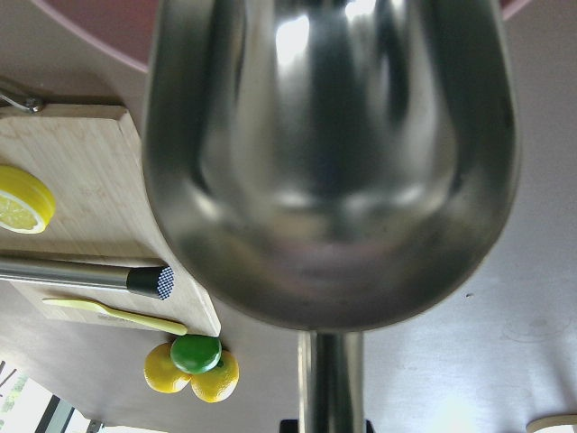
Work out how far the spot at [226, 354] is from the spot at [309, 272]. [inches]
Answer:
18.9in.
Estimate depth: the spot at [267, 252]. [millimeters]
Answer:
138mm.
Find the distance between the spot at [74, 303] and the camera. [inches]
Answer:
19.4in.
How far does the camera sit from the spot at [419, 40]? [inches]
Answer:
5.5in.
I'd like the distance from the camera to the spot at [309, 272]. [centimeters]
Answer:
13.6cm.
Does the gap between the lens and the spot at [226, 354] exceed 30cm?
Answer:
Yes.
